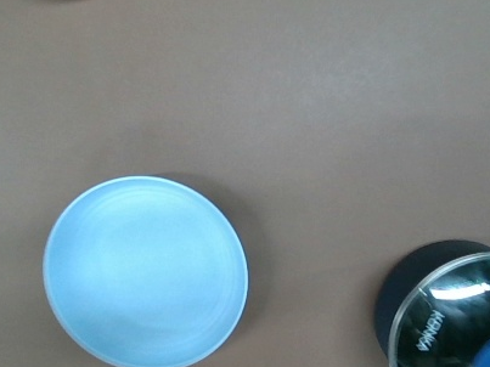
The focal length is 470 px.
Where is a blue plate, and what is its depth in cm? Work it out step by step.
Position in the image: (146, 267)
Opposite edges: (44, 274), (247, 274)
Apparent span = 247 − 44 = 203 px
Physical span ≈ 19.8 cm
Depth = focal length × physical span ÷ apparent span = 470 × 19.8 ÷ 203 = 45.8 cm
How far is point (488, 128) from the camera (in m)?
0.446
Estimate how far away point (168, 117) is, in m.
0.446
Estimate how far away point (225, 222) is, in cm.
44.2
